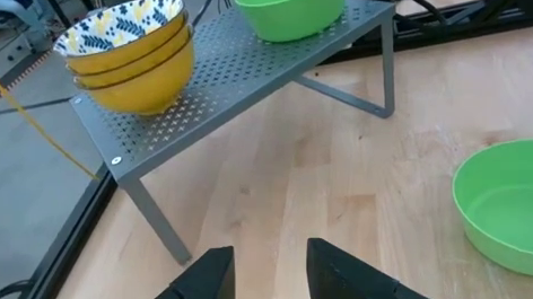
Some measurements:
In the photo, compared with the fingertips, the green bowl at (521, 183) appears higher.
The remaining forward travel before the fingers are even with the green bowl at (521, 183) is 20 centimetres.
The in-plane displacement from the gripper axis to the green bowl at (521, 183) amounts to 24 centimetres to the right and 5 centimetres down.
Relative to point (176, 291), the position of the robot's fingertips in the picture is higher.
